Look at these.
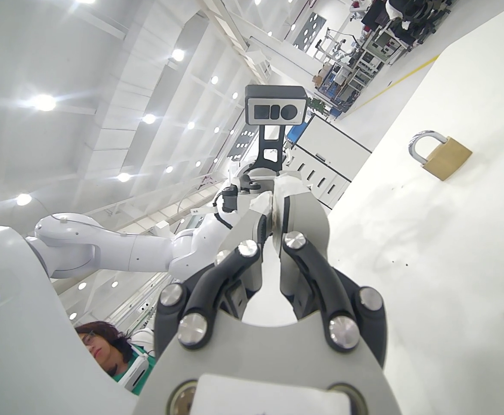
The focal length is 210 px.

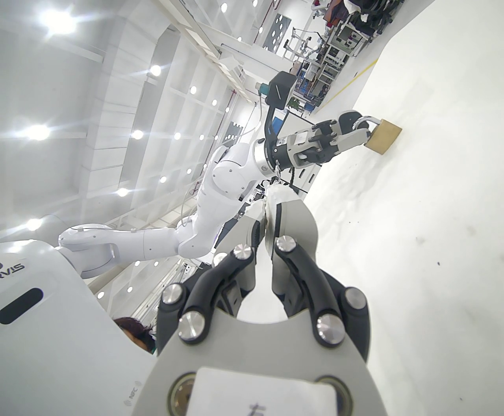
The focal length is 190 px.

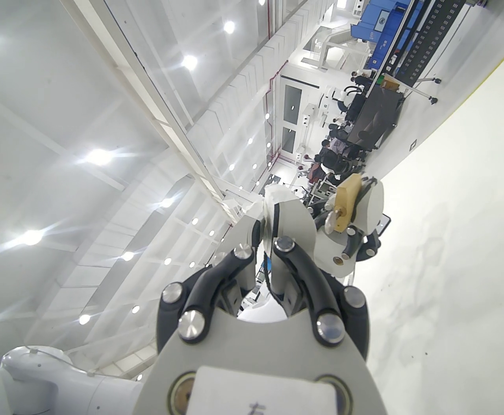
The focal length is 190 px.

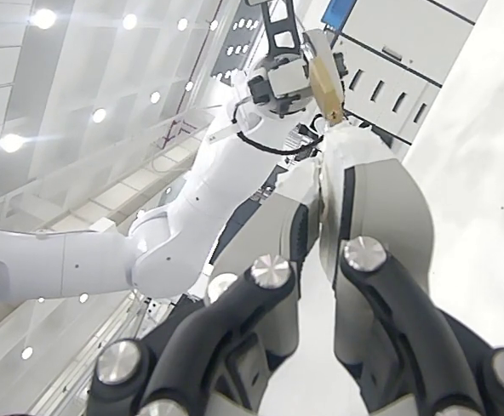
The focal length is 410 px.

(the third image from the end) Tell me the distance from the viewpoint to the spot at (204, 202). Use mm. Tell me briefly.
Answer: About 432 millimetres.
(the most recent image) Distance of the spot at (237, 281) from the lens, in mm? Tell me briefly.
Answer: Approximately 89 millimetres.
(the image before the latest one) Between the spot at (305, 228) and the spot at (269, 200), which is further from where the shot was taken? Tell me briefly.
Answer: I'd go with the spot at (269, 200).
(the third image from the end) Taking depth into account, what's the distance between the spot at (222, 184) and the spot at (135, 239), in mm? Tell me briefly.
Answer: Estimated: 338 millimetres.
